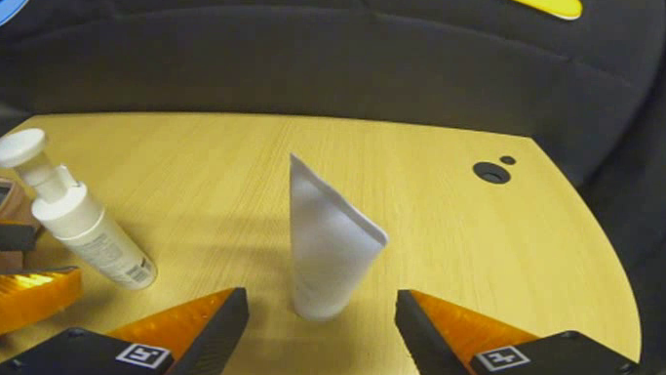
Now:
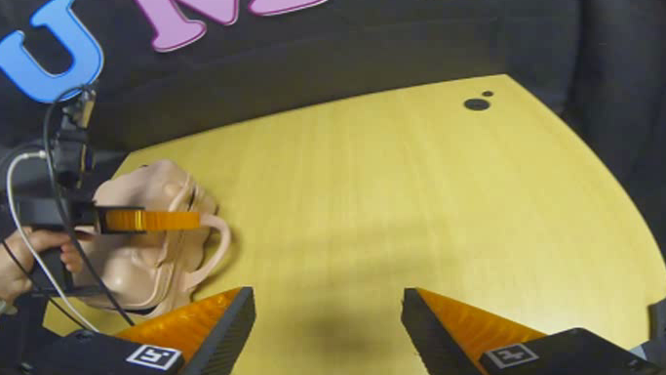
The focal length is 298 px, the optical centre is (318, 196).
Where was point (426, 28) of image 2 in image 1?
[467, 42]
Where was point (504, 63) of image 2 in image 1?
[535, 123]
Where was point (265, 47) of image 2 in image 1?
[223, 7]
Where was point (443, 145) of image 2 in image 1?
[442, 234]
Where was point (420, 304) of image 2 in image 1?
on the gripper
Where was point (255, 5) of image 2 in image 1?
out of view
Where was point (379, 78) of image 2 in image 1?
[367, 97]
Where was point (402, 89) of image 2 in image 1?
[393, 122]
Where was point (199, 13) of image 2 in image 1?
out of view
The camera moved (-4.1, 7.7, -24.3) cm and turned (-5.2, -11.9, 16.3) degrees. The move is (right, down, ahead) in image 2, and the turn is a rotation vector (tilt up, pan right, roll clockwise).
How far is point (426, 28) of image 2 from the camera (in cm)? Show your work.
Match in image 1: (467, 42)
Lens distortion: too large to triangulate
Depth by eye ≈ 49.9 cm
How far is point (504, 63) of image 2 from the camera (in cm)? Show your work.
Match in image 1: (535, 123)
Lens distortion: too large to triangulate
Depth by eye ≈ 55.4 cm
